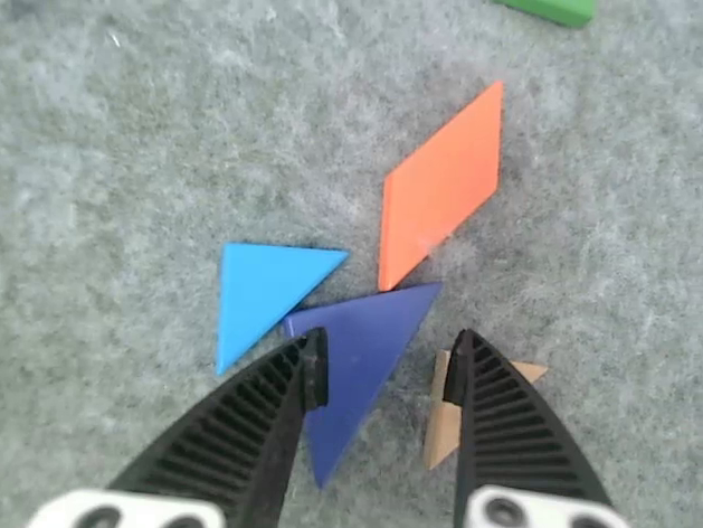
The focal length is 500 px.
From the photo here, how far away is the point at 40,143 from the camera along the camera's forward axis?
132 millimetres

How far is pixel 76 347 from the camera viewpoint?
0.433ft

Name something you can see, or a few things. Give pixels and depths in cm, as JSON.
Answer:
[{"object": "light blue triangle", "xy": [256, 291], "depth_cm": 13.7}, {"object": "dark blue triangle", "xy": [357, 358], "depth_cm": 14.3}, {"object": "orange parallelogram", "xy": [440, 186], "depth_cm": 15.3}]

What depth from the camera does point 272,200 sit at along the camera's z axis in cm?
14.6

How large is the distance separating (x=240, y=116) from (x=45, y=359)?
3.23 inches

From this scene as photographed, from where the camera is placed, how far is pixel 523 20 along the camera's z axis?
0.560ft

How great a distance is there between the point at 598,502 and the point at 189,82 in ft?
0.449

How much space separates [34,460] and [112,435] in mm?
19

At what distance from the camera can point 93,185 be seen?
0.442ft

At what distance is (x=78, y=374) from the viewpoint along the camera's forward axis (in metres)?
0.132

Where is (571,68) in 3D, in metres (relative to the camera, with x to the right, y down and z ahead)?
(0.077, -0.068, 0.175)

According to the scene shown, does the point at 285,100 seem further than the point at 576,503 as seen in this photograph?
Yes

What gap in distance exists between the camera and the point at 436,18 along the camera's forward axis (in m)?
0.162

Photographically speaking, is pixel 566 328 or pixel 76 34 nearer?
pixel 76 34

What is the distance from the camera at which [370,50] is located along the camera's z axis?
156 millimetres

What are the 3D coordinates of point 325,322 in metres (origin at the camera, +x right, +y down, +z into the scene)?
(-0.007, 0.016, 0.141)

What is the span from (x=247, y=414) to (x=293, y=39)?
0.108 meters

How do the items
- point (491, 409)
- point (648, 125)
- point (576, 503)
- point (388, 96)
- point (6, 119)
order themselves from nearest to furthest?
point (576, 503)
point (491, 409)
point (6, 119)
point (388, 96)
point (648, 125)
